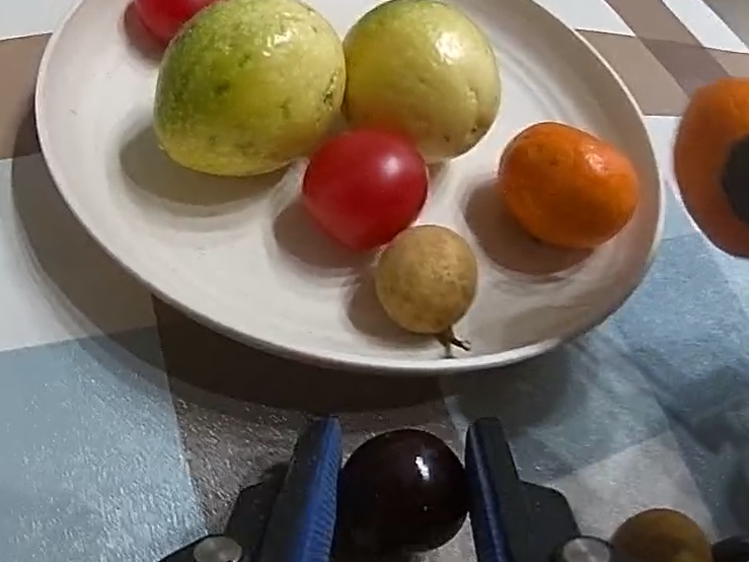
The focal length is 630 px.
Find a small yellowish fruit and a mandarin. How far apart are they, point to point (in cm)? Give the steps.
Small yellowish fruit: pixel (426, 280), depth ≈ 14.1 cm
Mandarin: pixel (568, 186), depth ≈ 16.4 cm
Offset in the image plane ≈ 4.7 cm
Depth offset = 16.4 - 14.1 = 2.3 cm
Distance = √(offset in the image plane² + depth offset²) = √(4.7² + 2.3²) = 5.2 cm
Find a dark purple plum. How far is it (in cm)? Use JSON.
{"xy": [402, 490], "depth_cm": 11.2}
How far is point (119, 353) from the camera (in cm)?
13.6
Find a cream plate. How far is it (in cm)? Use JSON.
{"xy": [96, 145], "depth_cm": 15.8}
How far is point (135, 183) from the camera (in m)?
0.16
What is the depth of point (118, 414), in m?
0.13
